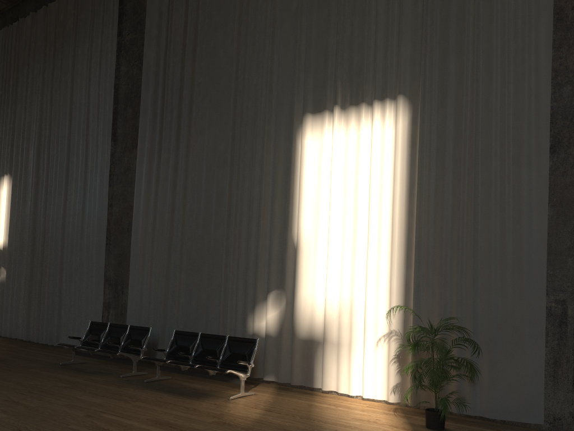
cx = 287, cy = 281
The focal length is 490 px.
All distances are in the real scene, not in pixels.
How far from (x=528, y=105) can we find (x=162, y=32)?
737 centimetres

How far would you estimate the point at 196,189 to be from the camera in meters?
9.29

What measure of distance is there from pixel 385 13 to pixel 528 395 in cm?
570

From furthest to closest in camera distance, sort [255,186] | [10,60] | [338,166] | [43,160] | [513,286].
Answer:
1. [10,60]
2. [43,160]
3. [255,186]
4. [338,166]
5. [513,286]

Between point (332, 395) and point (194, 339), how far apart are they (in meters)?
2.42

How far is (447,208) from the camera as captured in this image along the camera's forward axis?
661 centimetres

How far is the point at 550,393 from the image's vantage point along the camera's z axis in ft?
19.6

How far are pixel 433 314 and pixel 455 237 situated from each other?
1.08 m

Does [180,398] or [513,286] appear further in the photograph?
[180,398]

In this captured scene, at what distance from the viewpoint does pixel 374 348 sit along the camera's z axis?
7117mm

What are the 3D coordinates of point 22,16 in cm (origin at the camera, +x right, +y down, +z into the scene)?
(-737, -738, 1370)

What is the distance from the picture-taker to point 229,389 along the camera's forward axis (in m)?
7.69

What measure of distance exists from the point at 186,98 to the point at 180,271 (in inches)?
132

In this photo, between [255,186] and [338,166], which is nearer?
[338,166]

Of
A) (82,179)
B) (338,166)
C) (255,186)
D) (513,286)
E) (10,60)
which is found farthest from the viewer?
(10,60)

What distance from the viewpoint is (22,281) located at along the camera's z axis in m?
12.7

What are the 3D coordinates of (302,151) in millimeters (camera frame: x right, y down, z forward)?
(257, -2098, 7934)

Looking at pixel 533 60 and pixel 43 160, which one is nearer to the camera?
pixel 533 60

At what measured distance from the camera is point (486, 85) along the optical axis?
6.44 metres

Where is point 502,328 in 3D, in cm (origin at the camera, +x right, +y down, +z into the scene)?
(271, 58, 619)

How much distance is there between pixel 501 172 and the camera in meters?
6.27

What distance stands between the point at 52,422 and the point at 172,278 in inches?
181

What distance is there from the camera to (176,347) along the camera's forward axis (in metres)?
8.25
